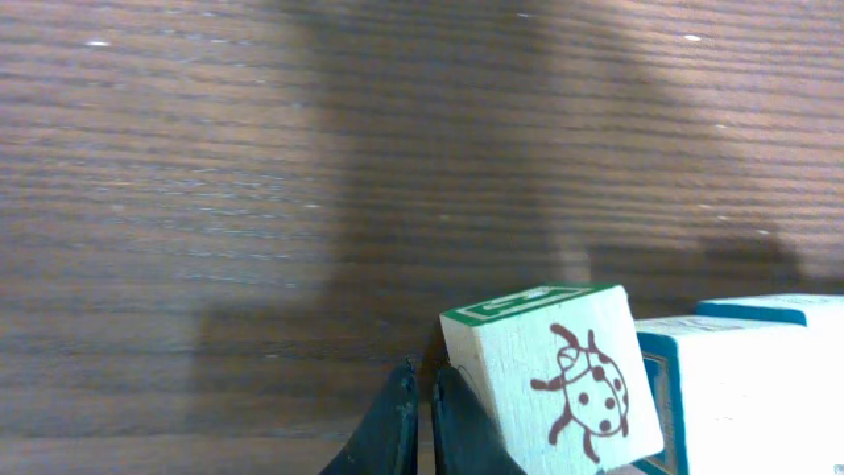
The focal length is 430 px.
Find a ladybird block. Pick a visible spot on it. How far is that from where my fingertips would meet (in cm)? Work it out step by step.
Where the fingertips would meet: pixel (421, 390), depth ≈ 9.5 cm
Ladybird block: pixel (543, 345), depth ≈ 7.7 cm
Forward = object depth - fingertip depth = 7.7 - 9.5 = -1.8 cm
Right of the fingertips ≈ 2.2 cm
Down from the fingertips ≈ -1.5 cm
Distance = √(forward² + right² + down²) = √((-1.8)² + 2.2² + (-1.5)²) = 3.2 cm
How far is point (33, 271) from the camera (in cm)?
8.7
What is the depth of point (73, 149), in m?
0.09
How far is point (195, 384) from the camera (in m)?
0.09
